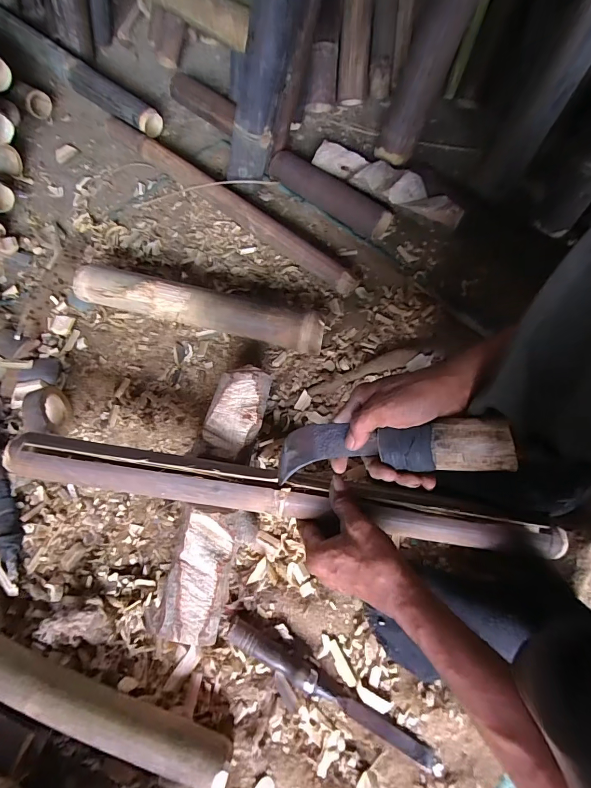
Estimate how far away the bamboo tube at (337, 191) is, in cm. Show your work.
Edges: (272, 157), (386, 231)
Physical size: about 25.4 cm
Apparent size = sqrt((386 - 272)^2 + (231 - 157)^2) = 136 px
Focal length: about 380 px
Distance = focal length * physical size / apparent size = 380 * 25.4 / 136 = 71.0 cm
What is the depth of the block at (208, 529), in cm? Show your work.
Edges: (254, 366), (190, 648)
Physical size: about 38.2 cm
Apparent size = sqrt((254 - 190)^2 + (648 - 366)^2) = 289 px
Distance = focal length * physical size / apparent size = 380 * 38.2 / 289 = 50.2 cm
